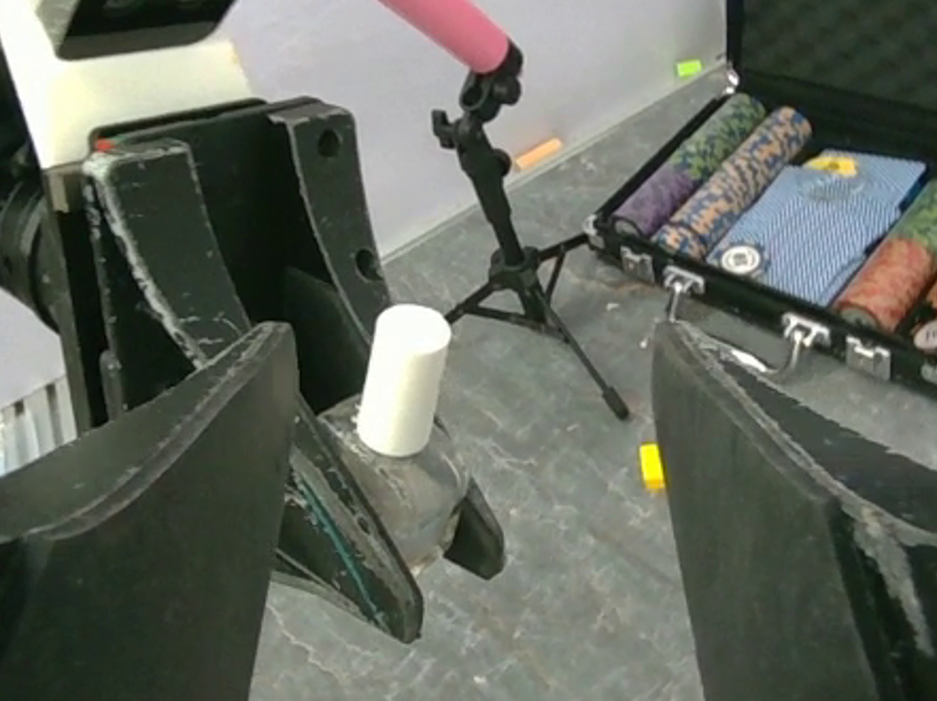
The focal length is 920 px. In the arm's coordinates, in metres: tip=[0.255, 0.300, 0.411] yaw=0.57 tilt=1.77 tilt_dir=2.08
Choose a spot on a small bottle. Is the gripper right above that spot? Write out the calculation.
Small bottle: pixel (404, 466)
Spot straight below the gripper: below the picture
Error right in the picture ≈ -0.031 m
Error up in the picture ≈ 0.020 m
Picture right, in the arm's axes = (cos(yaw), sin(yaw)) = (cos(0.57), sin(0.57)) = (0.842, 0.540)
Picture up, in the arm's axes = (-sin(yaw), cos(yaw)) = (-0.540, 0.842)
Move = error right × picture right + error up × picture up = -0.031 × (0.842, 0.540) + 0.020 × (-0.540, 0.842) = (-0.037, 0.000) m
Goal = tip + move = (0.255, 0.300) + (-0.037, 0.000) = (0.218, 0.300) m
Length of the move = √((-0.037)² + 0.000²) = 0.037 m
Lined up (within 0.02 m)? 0.037 ≥ 0.02, so no
